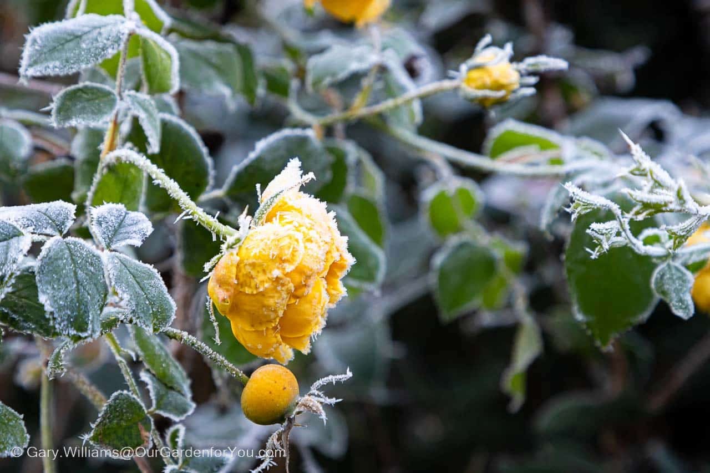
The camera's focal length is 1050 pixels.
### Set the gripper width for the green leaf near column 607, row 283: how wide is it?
1.4 inches

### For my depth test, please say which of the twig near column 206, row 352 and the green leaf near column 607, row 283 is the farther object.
the green leaf

